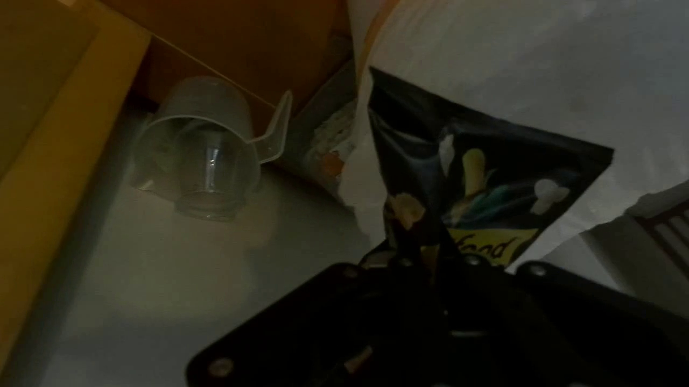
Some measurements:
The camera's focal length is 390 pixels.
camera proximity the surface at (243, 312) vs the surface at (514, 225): the surface at (514, 225)
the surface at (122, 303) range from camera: 15 inches
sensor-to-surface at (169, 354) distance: 15 inches
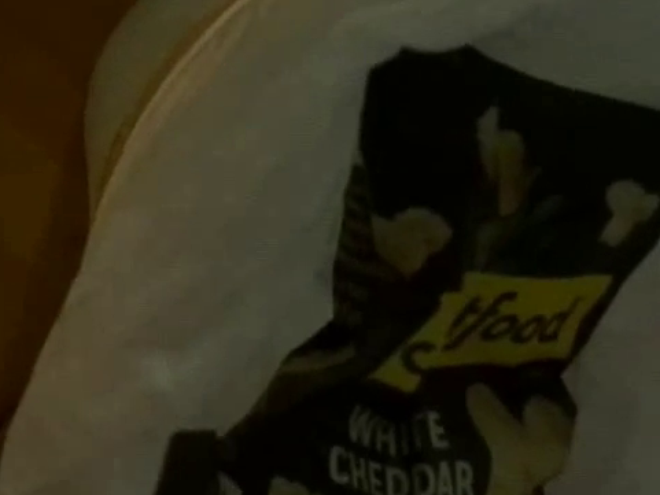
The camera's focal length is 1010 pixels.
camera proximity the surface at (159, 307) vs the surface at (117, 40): the surface at (159, 307)
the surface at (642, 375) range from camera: 11 inches
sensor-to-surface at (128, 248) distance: 7 inches
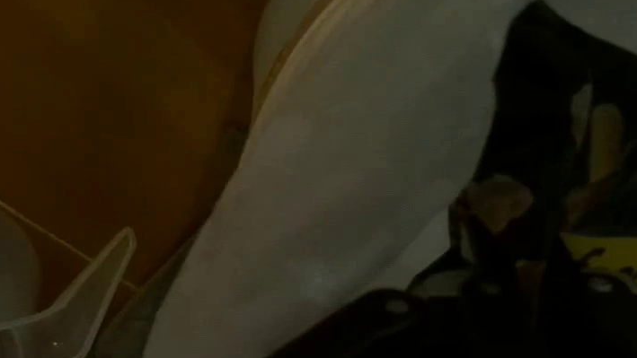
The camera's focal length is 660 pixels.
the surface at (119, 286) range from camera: 18 inches
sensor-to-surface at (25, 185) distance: 16 inches
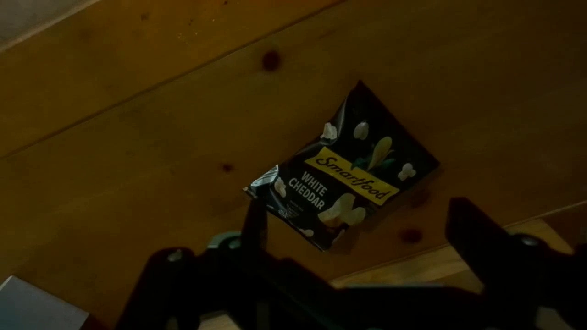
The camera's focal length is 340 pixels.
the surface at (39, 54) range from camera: 12 inches
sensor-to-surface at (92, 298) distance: 18 inches
